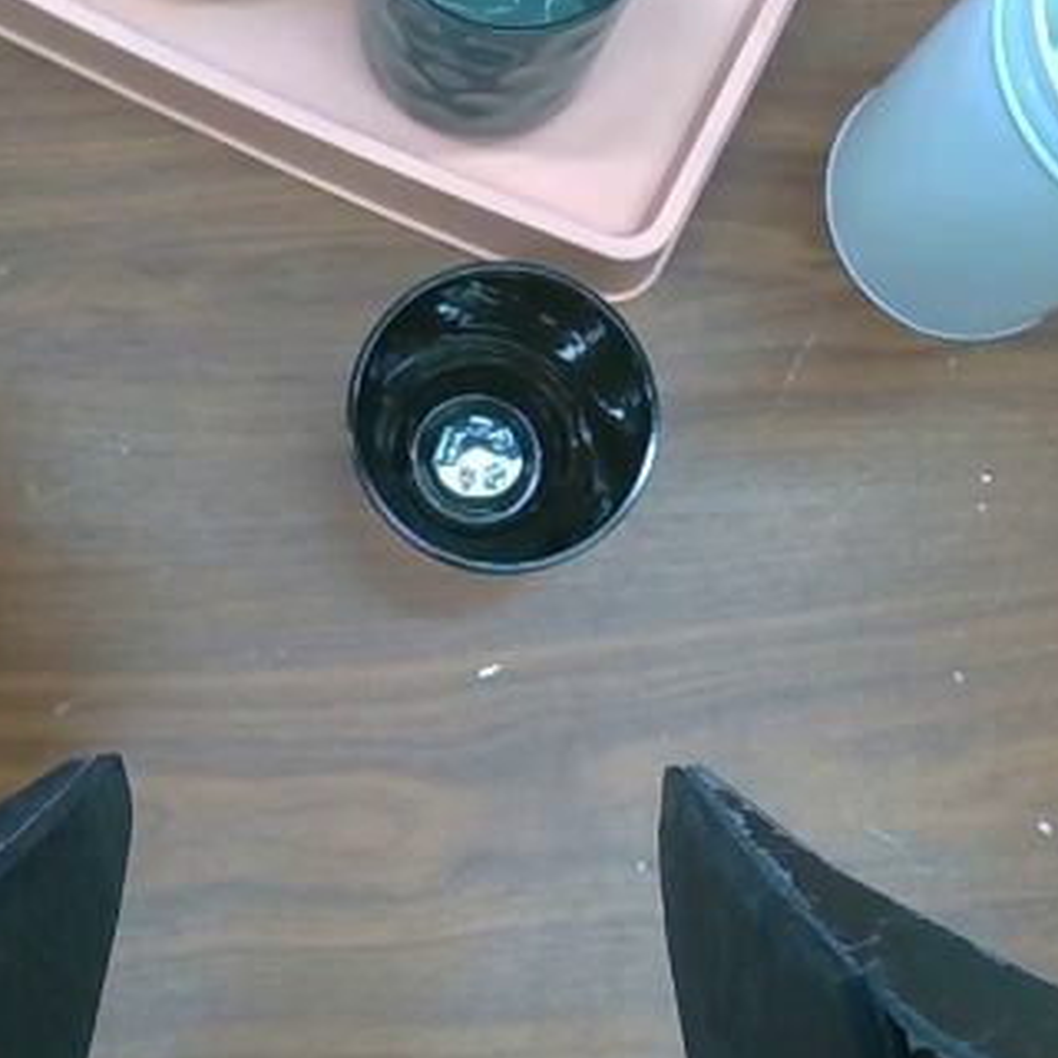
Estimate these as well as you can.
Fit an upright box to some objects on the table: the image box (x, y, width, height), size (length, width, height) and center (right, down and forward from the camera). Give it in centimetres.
black cup: [347, 261, 311, 311], [8.7, 8.6, 9.1], [-1.3, -2.9, 42.2] cm

